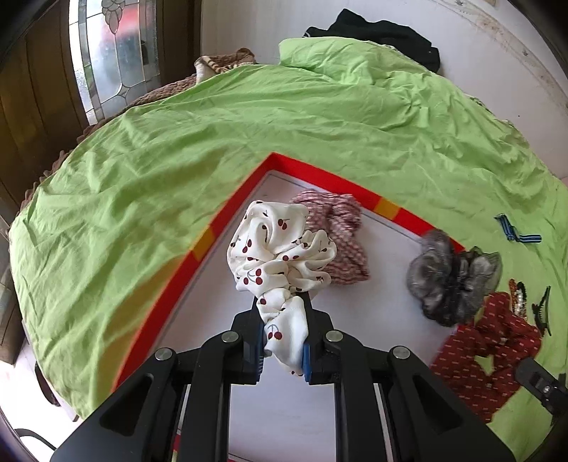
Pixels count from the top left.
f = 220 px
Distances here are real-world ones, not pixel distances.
<question>How far is point (221, 246) to point (119, 251)?</question>
<answer>~93 mm.</answer>
<question>What depth would a depth sensor at the camera report for point (140, 152)?</question>
<answer>~213 mm.</answer>
<question>Tell me if point (119, 251) is nearer to the camera than 70 mm. (yes/no)</question>
<answer>No.</answer>
